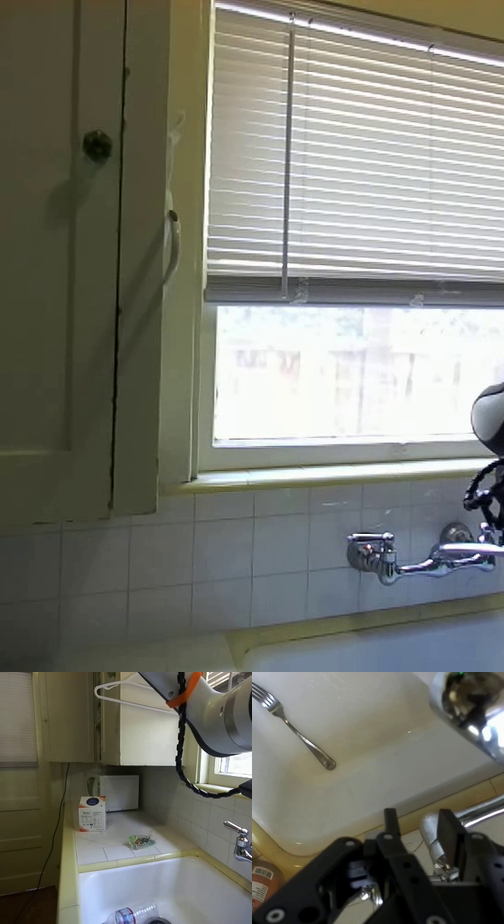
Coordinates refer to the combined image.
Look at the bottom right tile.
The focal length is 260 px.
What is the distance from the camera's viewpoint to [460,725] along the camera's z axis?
11.4 centimetres

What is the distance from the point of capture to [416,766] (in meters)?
0.439

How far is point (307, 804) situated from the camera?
493mm

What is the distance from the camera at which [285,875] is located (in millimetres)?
439

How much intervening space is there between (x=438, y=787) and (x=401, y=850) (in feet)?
0.962

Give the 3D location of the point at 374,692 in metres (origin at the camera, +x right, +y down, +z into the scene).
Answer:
(-0.006, -0.185, 0.451)

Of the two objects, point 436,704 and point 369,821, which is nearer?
point 436,704

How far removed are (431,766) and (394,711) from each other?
12.9 centimetres

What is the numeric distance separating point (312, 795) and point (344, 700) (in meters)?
0.193

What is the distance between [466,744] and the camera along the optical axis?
0.417m

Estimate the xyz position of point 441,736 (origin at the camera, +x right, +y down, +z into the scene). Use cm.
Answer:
(11.1, -10.7, 45.5)

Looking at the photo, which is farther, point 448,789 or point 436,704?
point 448,789

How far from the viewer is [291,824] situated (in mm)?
449

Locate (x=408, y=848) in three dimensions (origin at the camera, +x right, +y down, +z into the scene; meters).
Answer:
(0.045, 0.075, 0.384)

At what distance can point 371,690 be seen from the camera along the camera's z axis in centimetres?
45.0

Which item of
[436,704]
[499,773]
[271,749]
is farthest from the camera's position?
[271,749]

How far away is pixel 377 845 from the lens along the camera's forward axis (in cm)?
12.2

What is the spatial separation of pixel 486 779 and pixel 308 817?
30.6cm

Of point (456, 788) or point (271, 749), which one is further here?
point (271, 749)

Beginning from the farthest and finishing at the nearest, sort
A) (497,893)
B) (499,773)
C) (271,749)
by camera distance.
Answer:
(271,749) > (499,773) > (497,893)

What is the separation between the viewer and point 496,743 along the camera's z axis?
117mm

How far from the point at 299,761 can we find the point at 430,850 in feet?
1.225
